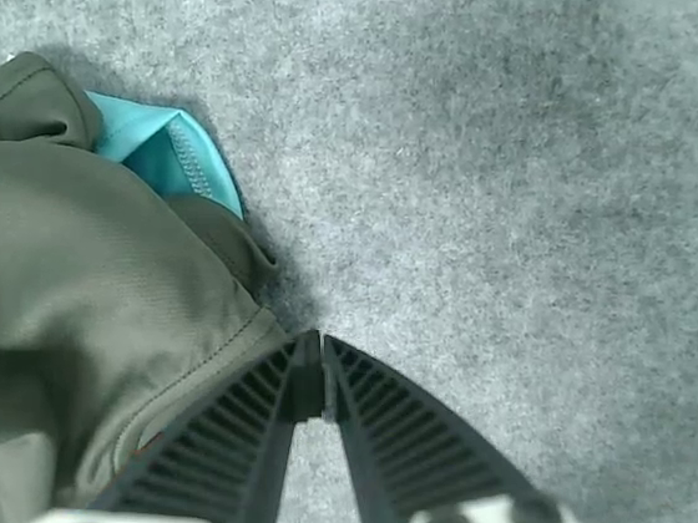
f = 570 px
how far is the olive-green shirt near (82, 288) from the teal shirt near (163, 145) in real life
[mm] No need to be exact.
58
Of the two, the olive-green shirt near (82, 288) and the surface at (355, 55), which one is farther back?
surface at (355, 55)
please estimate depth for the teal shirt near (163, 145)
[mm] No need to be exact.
186
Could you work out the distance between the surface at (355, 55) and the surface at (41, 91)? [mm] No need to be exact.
97
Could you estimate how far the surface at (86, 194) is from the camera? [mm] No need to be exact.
153
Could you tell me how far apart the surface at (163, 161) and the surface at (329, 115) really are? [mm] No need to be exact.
57
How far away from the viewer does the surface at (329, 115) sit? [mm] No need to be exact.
192
